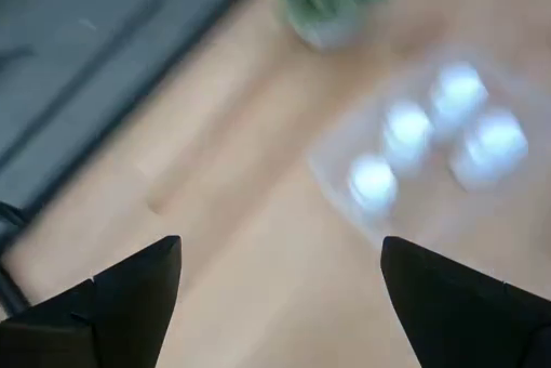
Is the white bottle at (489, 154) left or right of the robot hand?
right
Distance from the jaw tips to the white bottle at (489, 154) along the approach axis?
approximately 8.2 inches
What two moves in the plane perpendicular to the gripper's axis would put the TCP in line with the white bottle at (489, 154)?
right by 8.5 inches; down by 0.9 inches
